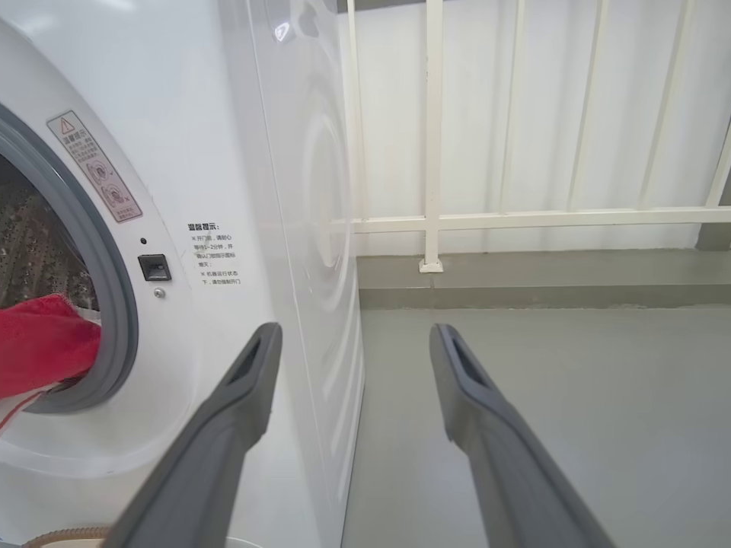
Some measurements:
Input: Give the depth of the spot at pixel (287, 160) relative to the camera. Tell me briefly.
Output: 0.320 meters from the camera.
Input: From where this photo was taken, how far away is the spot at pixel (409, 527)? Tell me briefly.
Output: Roughly 0.542 meters.
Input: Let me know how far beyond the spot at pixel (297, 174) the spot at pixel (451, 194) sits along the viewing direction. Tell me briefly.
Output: It's 0.885 meters deeper.
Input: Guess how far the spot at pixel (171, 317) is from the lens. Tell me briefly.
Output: Around 0.305 meters.
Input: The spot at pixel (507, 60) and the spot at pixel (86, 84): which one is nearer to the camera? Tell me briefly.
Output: The closer one is the spot at pixel (86, 84).
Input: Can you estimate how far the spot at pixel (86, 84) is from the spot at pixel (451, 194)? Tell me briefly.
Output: approx 1.110 meters
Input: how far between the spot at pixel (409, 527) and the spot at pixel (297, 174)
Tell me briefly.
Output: Roughly 0.534 meters.
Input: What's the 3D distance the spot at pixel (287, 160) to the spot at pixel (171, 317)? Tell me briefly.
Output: Estimated: 0.165 meters.
